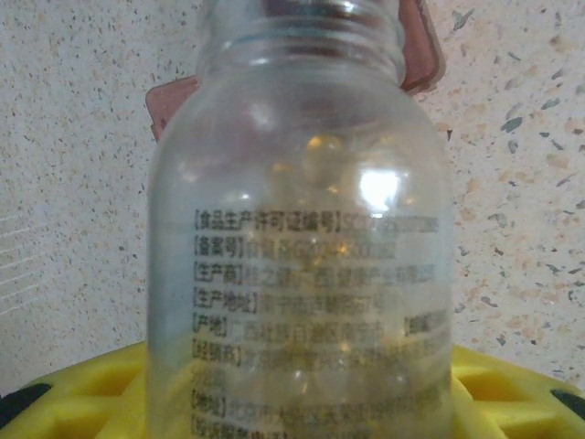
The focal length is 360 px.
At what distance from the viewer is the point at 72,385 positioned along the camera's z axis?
63mm

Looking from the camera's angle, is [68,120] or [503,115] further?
[68,120]

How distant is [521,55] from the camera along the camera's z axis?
0.09 meters

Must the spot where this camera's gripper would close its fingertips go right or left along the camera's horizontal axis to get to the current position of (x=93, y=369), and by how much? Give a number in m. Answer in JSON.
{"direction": "left", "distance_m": 0.040}

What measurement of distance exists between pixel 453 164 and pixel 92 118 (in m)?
0.18

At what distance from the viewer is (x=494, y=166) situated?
10.1 cm

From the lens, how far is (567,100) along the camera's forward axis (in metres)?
0.09

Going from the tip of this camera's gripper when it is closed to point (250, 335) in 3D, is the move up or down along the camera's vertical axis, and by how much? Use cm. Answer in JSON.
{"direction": "up", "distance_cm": 1.9}

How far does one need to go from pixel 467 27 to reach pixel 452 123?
0.083 feet

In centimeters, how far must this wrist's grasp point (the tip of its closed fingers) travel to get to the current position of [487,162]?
7.5

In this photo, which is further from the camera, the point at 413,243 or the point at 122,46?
the point at 122,46

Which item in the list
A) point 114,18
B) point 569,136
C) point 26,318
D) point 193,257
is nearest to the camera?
point 193,257

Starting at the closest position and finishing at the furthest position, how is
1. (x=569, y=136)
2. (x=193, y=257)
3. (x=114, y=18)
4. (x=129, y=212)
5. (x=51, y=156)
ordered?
(x=193, y=257), (x=569, y=136), (x=114, y=18), (x=129, y=212), (x=51, y=156)

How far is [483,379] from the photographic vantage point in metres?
0.07

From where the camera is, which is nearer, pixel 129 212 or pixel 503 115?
pixel 503 115

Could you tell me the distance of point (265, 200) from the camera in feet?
0.16

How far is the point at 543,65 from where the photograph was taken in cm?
9.0

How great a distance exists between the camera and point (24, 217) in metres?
0.26

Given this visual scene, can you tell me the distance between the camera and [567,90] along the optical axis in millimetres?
89

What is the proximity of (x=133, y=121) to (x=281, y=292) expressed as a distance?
0.522ft

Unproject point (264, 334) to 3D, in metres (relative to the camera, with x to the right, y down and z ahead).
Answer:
(-0.004, 0.015, 0.046)

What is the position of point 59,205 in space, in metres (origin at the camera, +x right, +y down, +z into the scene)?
(-0.153, -0.009, 0.232)

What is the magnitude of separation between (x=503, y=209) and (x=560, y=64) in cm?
3.9

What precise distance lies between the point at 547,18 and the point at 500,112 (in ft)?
0.08

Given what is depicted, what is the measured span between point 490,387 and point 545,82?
0.08 meters

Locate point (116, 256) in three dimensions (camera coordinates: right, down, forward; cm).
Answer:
(-10.6, 2.3, 21.4)

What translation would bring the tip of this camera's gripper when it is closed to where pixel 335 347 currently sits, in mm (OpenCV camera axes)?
(4, -18, -47)
